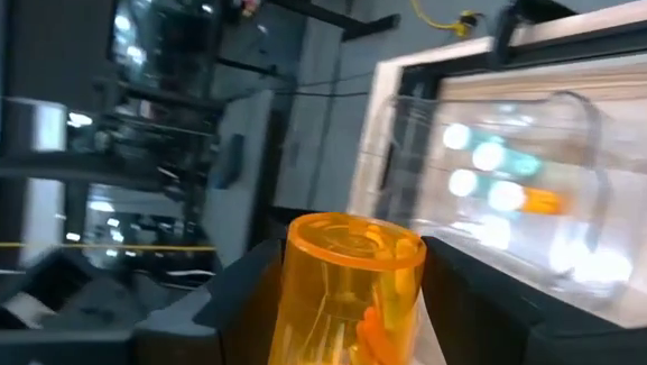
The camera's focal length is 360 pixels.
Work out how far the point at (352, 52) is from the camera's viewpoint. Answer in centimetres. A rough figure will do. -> 261 centimeters.
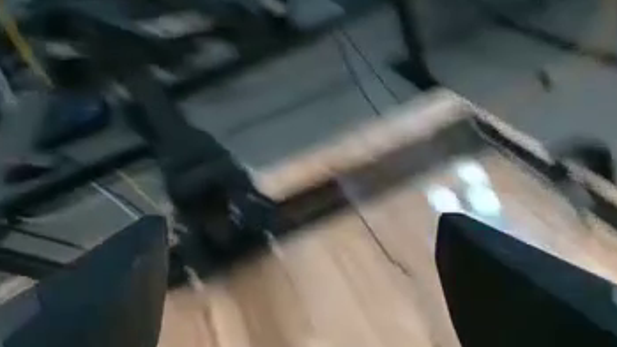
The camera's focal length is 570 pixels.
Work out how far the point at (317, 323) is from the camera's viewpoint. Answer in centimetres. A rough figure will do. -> 60 centimeters.
